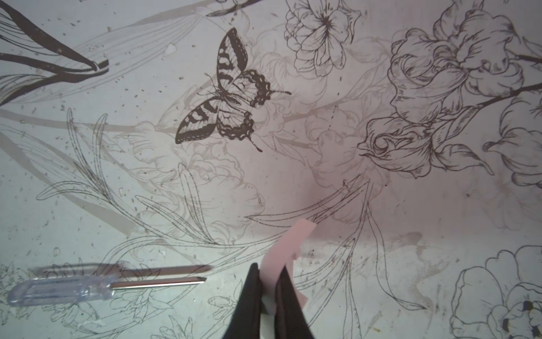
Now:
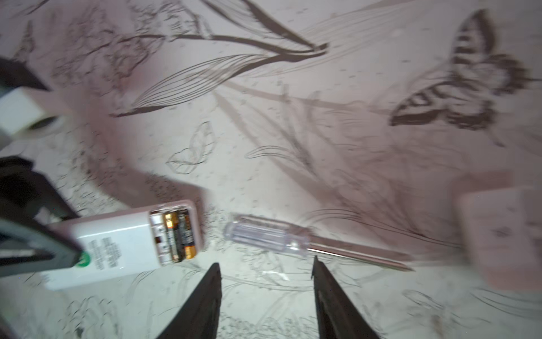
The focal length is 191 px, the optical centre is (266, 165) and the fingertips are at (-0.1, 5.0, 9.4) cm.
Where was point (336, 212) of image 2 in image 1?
[141, 239]
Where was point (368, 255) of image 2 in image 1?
[174, 276]
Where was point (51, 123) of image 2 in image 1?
out of view
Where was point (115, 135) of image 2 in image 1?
out of view
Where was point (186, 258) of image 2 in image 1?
out of view
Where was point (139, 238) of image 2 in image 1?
out of view
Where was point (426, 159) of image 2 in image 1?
[209, 171]
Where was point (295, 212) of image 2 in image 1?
[102, 249]
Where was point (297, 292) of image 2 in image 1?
[116, 334]
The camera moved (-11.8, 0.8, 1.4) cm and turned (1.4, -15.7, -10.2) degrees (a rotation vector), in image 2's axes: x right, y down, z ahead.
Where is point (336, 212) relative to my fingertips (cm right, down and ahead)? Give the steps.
In image 1: (141, 239)
Lens distortion: small
With the camera's turn undone = (141, 239) rotated by (-1.4, 15.7, 10.2) degrees = (195, 218)
Parallax in x = 195 - 336 = -141 px
Pixels from centre = 195 - 266 = -71 px
Depth = (focal length * move right - pixels from centre * move ahead) / parallax = (191 * (-11.8) - (-71) * 1.4) / (-141) = (-2253.8 - (-99.4)) / (-141) = -2154.4 / (-141) = 15.3 cm
Right of the camera ~ 5.6 cm
Down from the camera ~ 3.5 cm
Offset = (right, down, depth) - fingertips = (5.6, 3.5, 15.3) - (-0.1, 5.0, 9.4) = (5.7, -1.5, 5.9) cm
Between the fingers? no
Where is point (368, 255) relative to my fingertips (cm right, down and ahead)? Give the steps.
In image 1: (174, 276)
Lens distortion: small
With the camera's turn undone = (174, 276) rotated by (-1.4, 15.7, 10.2) degrees = (215, 259)
Parallax in x = 215 - 368 = -153 px
Pixels from centre = 215 - 266 = -51 px
Depth = (focal length * move right - pixels from centre * move ahead) / parallax = (191 * (-11.8) - (-51) * 1.4) / (-153) = (-2253.8 - (-71.4)) / (-153) = -2182.4 / (-153) = 14.3 cm
Right of the camera ~ 7.7 cm
Down from the camera ~ 6.3 cm
Offset = (right, down, depth) - fingertips = (7.7, 6.3, 14.3) - (-0.1, 5.0, 9.4) = (7.8, 1.3, 4.9) cm
Between the fingers? no
